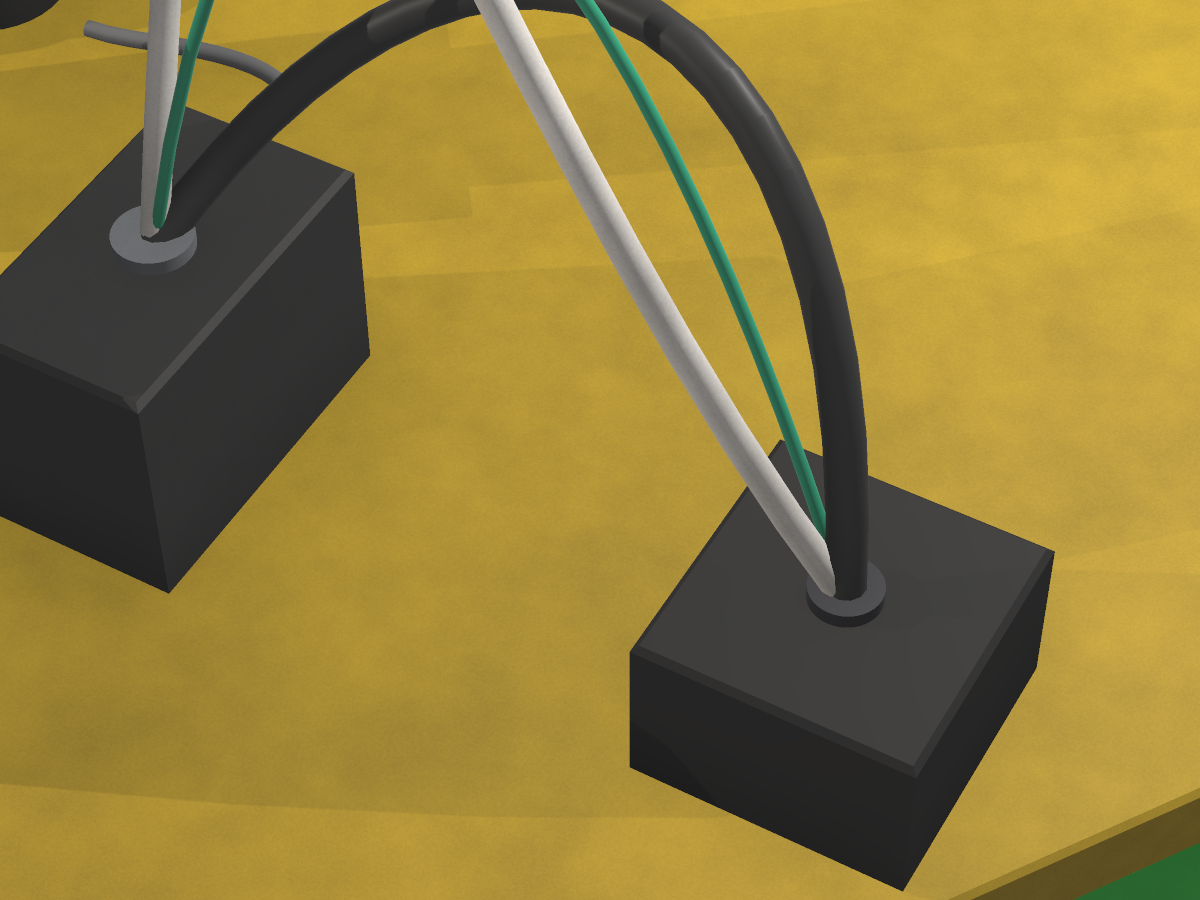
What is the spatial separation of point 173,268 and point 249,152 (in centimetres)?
4.3

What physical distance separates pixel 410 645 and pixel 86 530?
108mm

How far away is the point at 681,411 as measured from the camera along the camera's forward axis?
1.04 metres

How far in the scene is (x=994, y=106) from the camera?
1.14 metres

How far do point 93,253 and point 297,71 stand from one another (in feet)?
0.29

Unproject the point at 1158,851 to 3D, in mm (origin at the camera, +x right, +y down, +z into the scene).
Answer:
(168, 120, 947)

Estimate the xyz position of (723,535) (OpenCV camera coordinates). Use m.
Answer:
(0.036, 0.025, 0.924)

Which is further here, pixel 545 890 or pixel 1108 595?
pixel 1108 595

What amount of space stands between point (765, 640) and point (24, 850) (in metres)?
0.23

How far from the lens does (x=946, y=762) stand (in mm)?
896

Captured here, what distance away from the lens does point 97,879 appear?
0.92 metres

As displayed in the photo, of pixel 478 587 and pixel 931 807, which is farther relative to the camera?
pixel 478 587

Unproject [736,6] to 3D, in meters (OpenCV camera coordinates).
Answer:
(0.051, -0.165, 1.173)

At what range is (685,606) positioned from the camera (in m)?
0.91

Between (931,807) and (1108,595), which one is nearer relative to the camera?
(931,807)

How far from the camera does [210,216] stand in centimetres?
97.5

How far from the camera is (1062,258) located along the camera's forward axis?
1.08 m

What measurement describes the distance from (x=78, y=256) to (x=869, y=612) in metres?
0.27

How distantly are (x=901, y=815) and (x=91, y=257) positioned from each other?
0.983 ft

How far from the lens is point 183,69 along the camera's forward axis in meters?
0.91

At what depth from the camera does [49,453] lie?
96.4 centimetres
